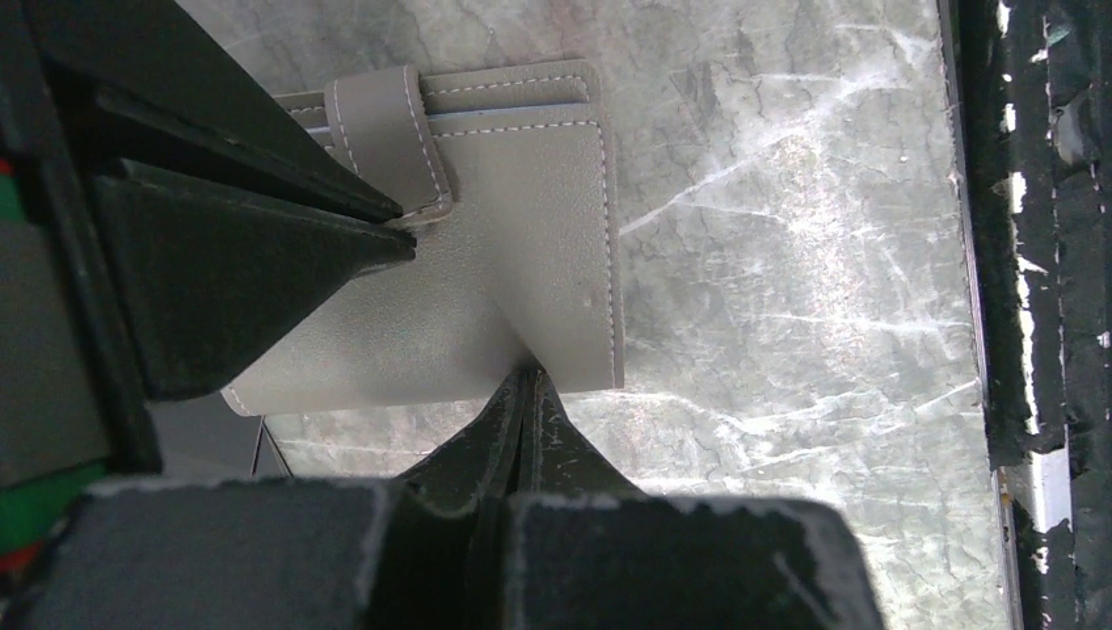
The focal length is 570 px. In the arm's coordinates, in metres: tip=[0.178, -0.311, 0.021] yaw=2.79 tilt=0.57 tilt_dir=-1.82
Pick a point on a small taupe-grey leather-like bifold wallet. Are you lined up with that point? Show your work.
Small taupe-grey leather-like bifold wallet: at (480, 145)
Going straight down, the gripper lands at: (535, 367)
Error right in the image: about -0.012 m
Error up in the image: about 0.061 m
Image right, in the arm's axes = (cos(yaw), sin(yaw)) = (cos(2.79), sin(2.79)) = (-0.939, 0.344)
Image up, in the arm's axes = (-sin(yaw), cos(yaw)) = (-0.344, -0.939)
Move = error right * image right + error up * image up = -0.012 * (-0.939, 0.344) + 0.061 * (-0.344, -0.939) = (-0.010, -0.061) m
New position = tip + move = (0.178, -0.311) + (-0.010, -0.061) = (0.168, -0.372) m
Length of the move = sqrt((-0.010)^2 + (-0.061)^2) = 0.062 m
Lined up (within 0.02 m)? 0.062 >= 0.02, so no
